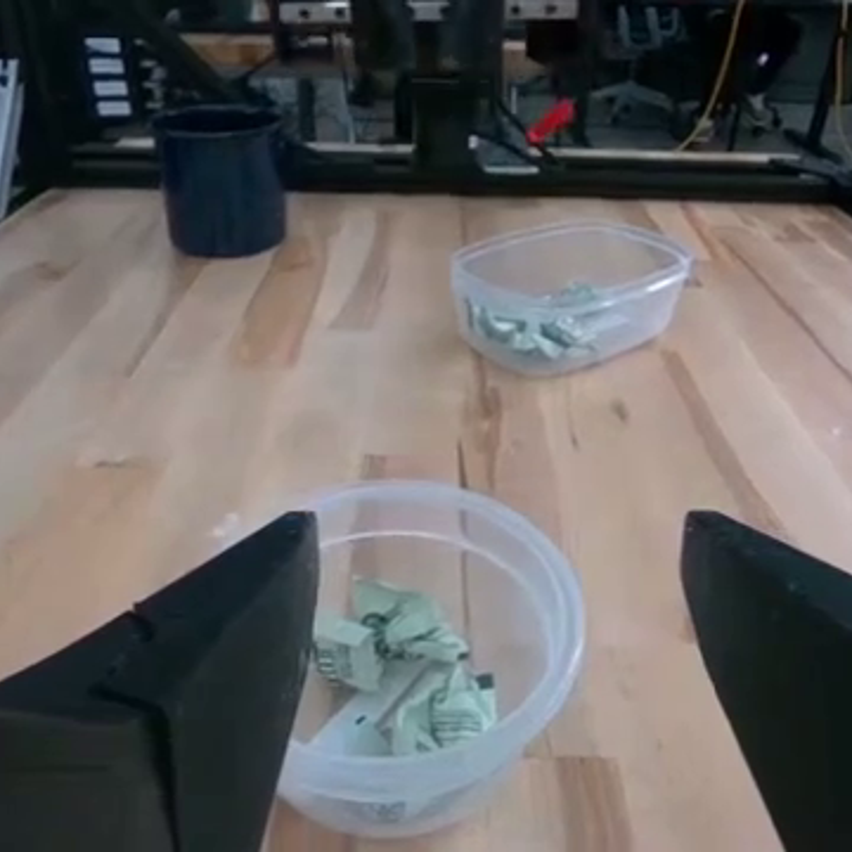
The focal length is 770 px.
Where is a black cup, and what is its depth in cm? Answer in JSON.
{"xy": [216, 140], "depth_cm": 51.4}
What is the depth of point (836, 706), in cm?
7.5
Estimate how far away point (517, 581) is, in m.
0.239
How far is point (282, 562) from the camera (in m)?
0.088
